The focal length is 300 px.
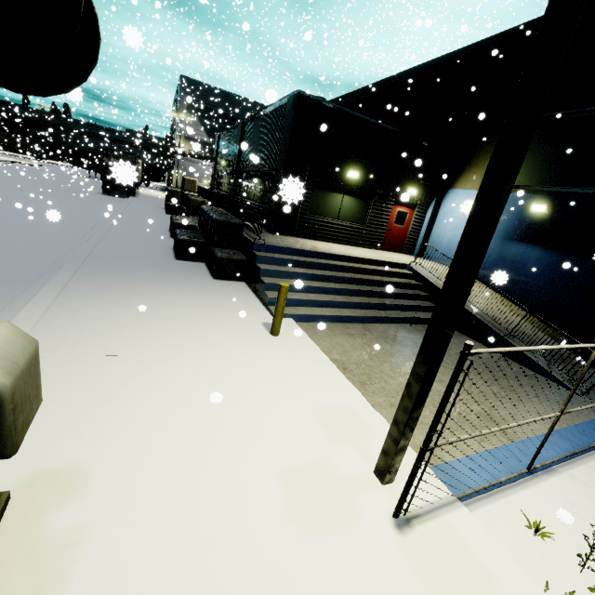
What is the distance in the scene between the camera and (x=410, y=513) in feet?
10.3

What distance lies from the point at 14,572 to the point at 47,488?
0.64 meters

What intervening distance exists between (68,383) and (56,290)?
3.46 m

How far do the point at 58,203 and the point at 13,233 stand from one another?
9662mm

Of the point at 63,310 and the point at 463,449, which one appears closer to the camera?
the point at 463,449

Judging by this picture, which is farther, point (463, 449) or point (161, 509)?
point (463, 449)

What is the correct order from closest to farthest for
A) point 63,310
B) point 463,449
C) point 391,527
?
point 391,527 → point 463,449 → point 63,310

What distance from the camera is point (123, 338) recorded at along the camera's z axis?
5.15 meters

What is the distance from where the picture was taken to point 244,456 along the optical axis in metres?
3.40

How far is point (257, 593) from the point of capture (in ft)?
7.41

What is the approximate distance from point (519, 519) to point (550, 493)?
96 centimetres

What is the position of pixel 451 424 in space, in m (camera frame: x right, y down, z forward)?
(2.59, 2.13, 5.00)

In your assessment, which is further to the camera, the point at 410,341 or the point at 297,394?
the point at 410,341

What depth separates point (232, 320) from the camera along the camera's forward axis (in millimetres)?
6801

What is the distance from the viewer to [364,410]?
466 centimetres

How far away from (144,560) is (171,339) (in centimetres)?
356

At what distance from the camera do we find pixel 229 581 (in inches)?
90.4

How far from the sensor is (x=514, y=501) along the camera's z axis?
3770 mm

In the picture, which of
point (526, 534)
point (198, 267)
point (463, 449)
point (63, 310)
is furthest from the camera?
point (198, 267)

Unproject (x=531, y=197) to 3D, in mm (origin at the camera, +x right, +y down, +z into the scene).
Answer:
(8897, -3803, 11320)

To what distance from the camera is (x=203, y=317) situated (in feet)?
21.7

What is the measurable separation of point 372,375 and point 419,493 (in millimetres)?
2685

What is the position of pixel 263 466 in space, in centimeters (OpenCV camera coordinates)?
(-38, 188, 332)
